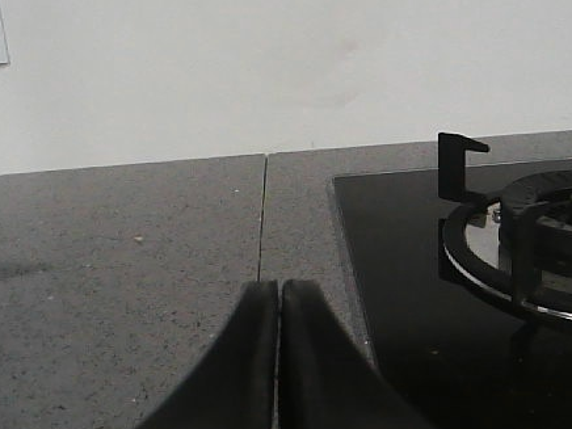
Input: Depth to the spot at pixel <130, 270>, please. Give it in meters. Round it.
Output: Close to 0.43 m.
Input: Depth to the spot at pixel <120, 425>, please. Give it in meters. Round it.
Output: Close to 0.29 m.
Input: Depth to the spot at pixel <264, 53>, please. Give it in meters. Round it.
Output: Close to 0.60 m.
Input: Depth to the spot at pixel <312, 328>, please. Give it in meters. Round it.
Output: Close to 0.10 m.
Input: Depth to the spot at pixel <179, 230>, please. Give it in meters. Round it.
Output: Close to 0.49 m.
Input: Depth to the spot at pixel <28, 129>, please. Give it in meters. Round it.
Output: Close to 0.64 m.
